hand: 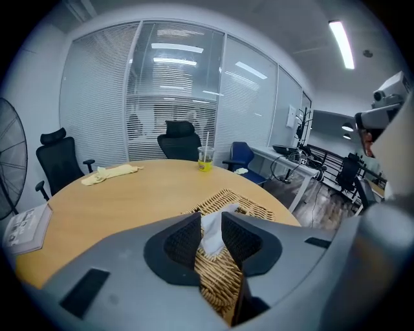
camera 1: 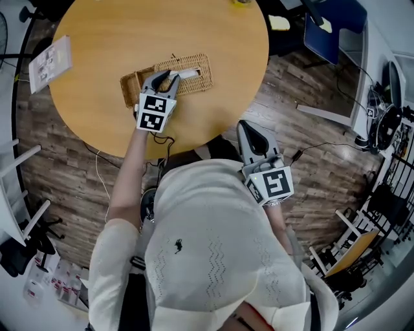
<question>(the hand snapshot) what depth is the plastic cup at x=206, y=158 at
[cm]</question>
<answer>50.7 cm</answer>
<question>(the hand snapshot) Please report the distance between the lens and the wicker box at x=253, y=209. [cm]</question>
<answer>16.8 cm</answer>
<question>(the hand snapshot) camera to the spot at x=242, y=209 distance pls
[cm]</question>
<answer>16.8 cm</answer>
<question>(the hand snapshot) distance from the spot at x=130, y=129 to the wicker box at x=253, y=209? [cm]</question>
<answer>126.5 cm</answer>
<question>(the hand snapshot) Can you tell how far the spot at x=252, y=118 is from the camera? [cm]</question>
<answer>131.6 cm</answer>
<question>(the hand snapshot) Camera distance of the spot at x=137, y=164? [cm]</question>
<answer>53.0 cm</answer>
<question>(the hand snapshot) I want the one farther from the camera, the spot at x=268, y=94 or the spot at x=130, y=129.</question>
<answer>the spot at x=268, y=94</answer>
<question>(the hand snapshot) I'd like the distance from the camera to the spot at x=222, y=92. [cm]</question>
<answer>105.2 cm</answer>
